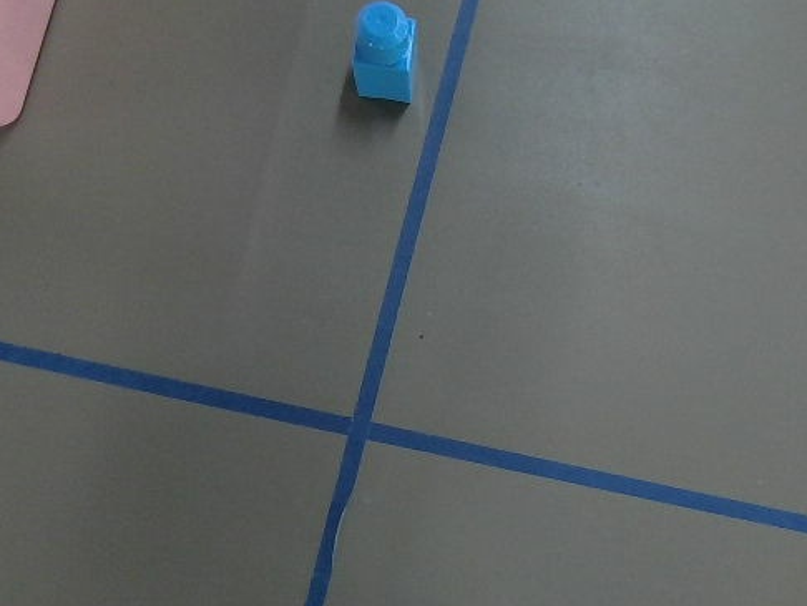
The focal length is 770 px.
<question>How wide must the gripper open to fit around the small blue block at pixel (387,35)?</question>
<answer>3.3 cm</answer>
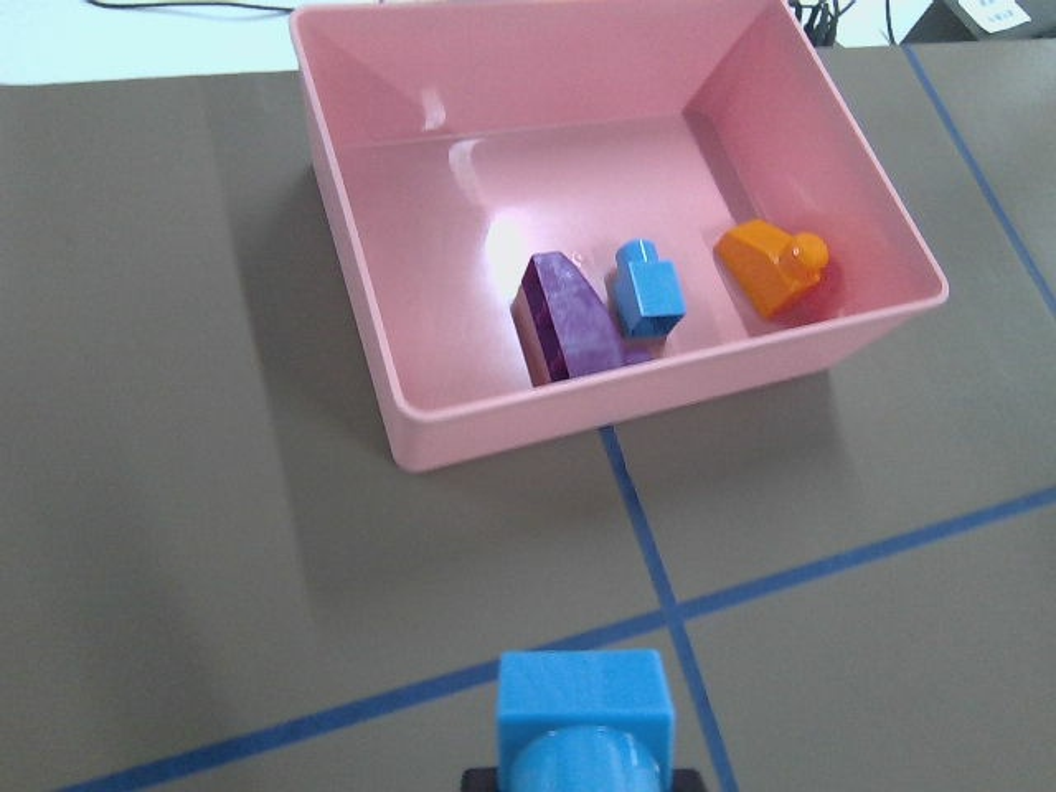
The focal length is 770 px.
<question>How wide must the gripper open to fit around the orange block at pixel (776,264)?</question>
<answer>5.7 cm</answer>
